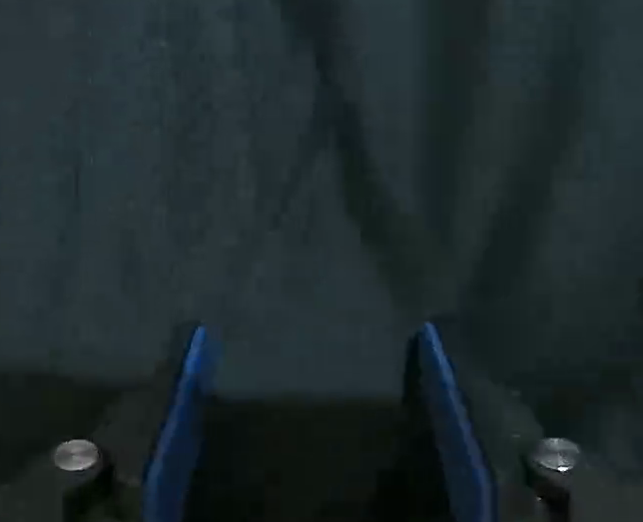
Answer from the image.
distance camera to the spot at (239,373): 12.1 cm
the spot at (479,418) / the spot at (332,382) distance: 3.7 cm
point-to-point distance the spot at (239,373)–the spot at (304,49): 7.9 cm
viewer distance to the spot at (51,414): 11.1 cm
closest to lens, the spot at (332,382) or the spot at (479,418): the spot at (479,418)
